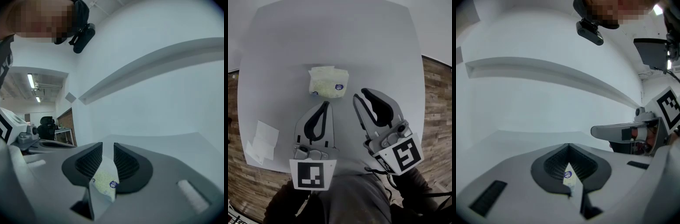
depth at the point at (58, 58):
103.7 centimeters
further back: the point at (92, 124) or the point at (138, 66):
the point at (92, 124)
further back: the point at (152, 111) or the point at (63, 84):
the point at (63, 84)
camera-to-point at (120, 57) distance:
60.1 centimeters
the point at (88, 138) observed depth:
131.5 centimeters
